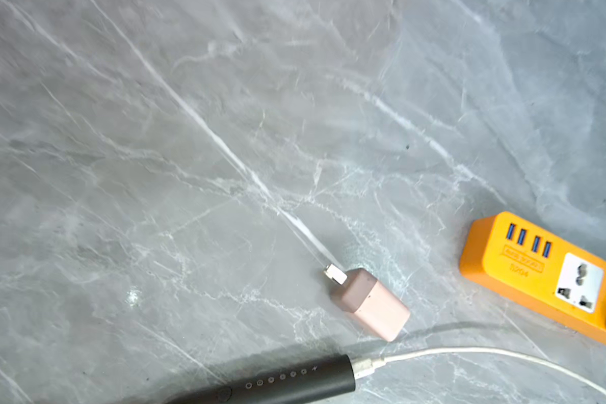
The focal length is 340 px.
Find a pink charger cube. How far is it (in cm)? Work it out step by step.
Location: (371, 304)
Opposite edges: (326, 267), (402, 328)
Apparent size = √((402 − 326)² + (328 − 267)²) = 97 px
Physical size ≈ 6.9 cm
Depth = focal length × physical size ÷ apparent size = 340 × 6.9 ÷ 97 = 24.2 cm
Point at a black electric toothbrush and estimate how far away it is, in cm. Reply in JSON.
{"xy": [260, 394], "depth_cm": 22.8}
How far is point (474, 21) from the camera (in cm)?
30.7
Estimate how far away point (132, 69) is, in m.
0.26
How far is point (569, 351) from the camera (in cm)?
28.5
